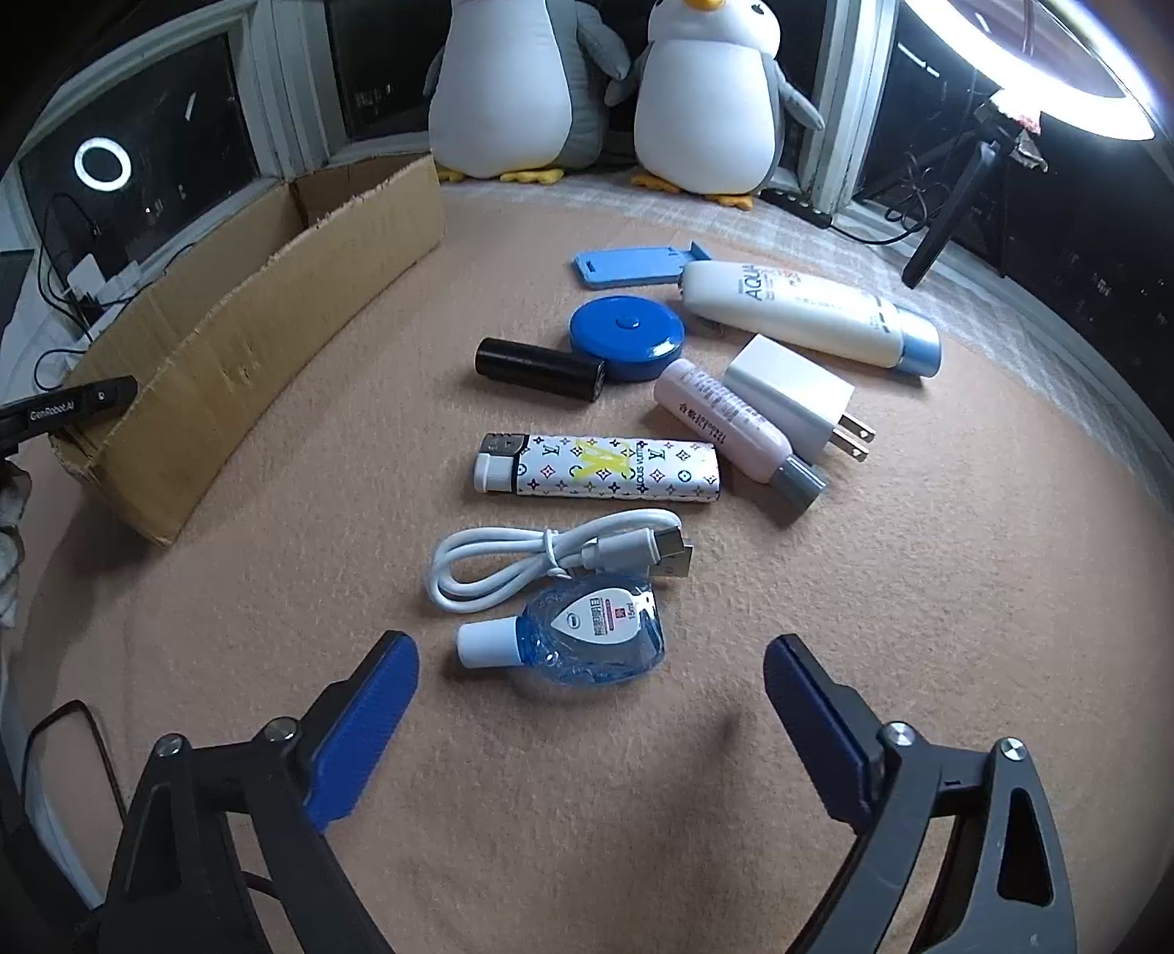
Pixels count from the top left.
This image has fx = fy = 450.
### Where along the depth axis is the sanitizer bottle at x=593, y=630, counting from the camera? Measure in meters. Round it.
About 0.11 meters

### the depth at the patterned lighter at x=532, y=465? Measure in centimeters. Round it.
About 15 centimeters

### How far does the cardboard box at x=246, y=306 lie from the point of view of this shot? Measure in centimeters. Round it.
About 13 centimeters

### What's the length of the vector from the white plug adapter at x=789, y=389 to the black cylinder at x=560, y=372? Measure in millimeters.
About 86 millimeters

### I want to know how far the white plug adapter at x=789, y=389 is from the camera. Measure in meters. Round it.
About 0.15 meters

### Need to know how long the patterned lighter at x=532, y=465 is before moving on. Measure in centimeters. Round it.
About 8 centimeters

